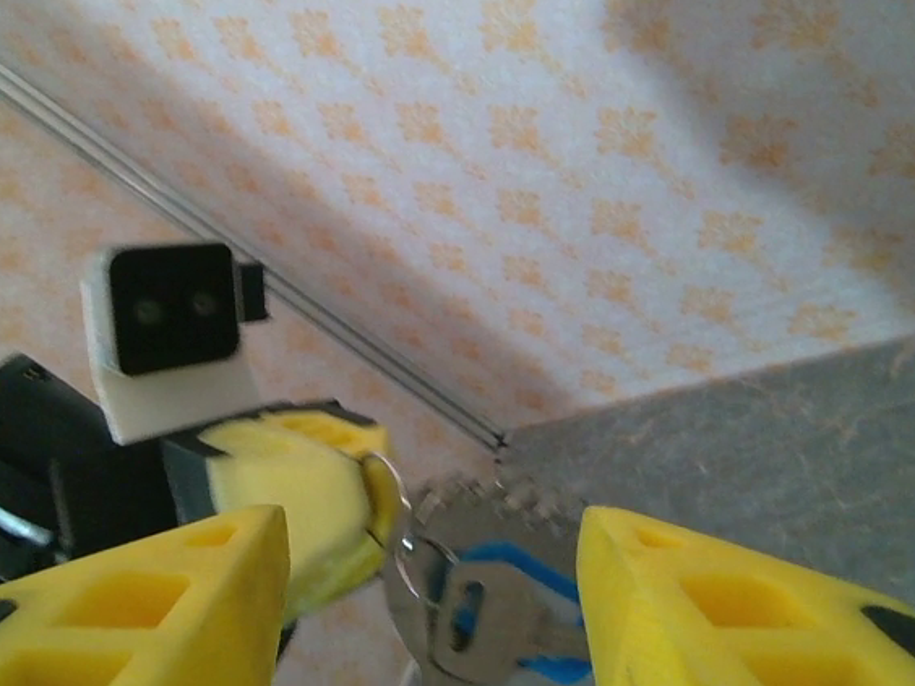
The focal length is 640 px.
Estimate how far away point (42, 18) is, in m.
0.72
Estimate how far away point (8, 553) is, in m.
0.24
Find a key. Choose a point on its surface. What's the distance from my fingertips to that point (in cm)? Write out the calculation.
Where the fingertips would meet: at (435, 534), depth ~ 9.3 cm
Key: at (489, 600), depth ~ 14.2 cm
Forward = object depth - fingertip depth = 14.2 - 9.3 = 4.9 cm
Right of the fingertips ~ 1.2 cm
Down from the fingertips ~ 3.3 cm
Total distance = sqrt(forward**2 + right**2 + down**2) = sqrt(4.9**2 + 1.2**2 + 3.3**2) = 6.0 cm
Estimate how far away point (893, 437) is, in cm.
47.1
